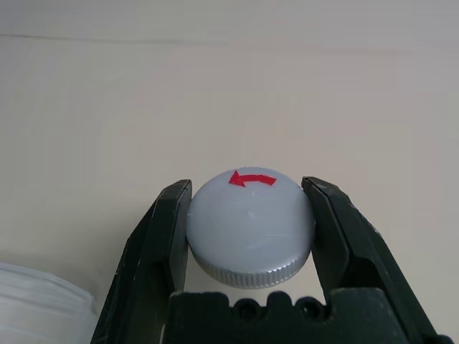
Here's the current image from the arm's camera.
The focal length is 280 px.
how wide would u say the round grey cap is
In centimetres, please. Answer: 4.8 cm
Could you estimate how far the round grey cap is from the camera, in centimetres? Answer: 10.1 cm
